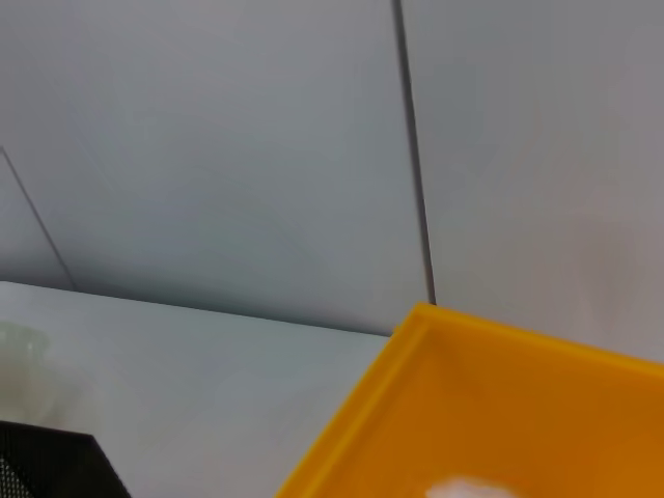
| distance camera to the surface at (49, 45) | 49 cm |
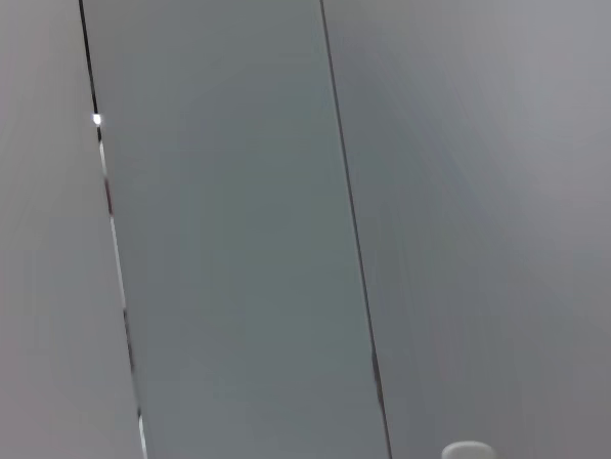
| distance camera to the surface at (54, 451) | 75 cm |
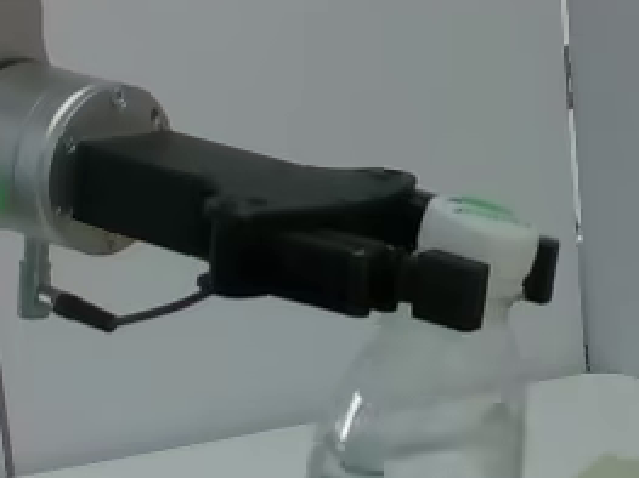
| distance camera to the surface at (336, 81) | 95 cm |
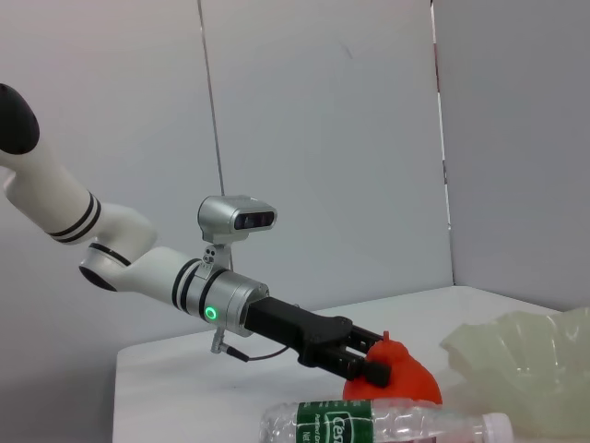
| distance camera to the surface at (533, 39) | 80 cm |
